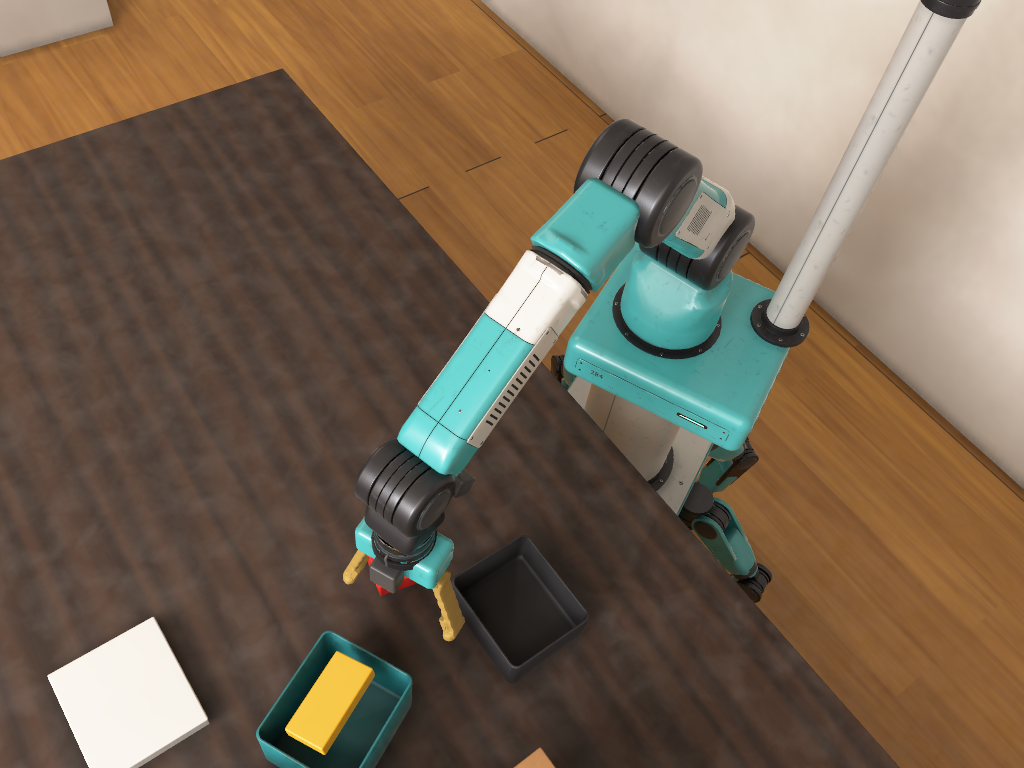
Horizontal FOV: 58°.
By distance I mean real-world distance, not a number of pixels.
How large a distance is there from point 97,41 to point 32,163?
1.618 m

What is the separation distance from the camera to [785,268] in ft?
8.664

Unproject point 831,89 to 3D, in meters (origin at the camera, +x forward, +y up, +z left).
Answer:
(2.245, 0.711, -0.771)

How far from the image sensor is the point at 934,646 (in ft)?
6.673

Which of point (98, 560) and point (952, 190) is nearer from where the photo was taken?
point (98, 560)

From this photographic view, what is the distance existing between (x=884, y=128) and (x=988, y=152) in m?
1.095

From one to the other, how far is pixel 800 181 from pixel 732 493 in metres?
0.864

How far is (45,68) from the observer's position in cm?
285.4

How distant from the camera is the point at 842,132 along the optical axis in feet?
7.462

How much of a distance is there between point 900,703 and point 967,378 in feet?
2.703

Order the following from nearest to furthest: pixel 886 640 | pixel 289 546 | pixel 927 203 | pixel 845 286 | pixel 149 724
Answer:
pixel 149 724
pixel 289 546
pixel 886 640
pixel 927 203
pixel 845 286

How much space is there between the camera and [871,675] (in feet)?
6.500

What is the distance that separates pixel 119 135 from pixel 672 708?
1326mm

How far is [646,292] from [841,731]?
62.5cm

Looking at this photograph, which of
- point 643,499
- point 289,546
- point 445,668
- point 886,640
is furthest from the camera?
point 886,640

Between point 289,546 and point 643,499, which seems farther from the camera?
point 643,499

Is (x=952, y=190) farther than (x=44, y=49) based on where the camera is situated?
No

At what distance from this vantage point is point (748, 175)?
259.9 centimetres

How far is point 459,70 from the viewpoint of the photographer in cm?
305.1

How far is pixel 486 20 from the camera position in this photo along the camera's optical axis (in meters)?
3.229

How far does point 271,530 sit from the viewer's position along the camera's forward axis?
1239mm

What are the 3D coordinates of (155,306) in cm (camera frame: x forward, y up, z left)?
(143.7, 12.0, 55.1)

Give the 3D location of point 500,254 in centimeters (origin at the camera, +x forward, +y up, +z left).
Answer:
(258.8, 36.0, 3.2)
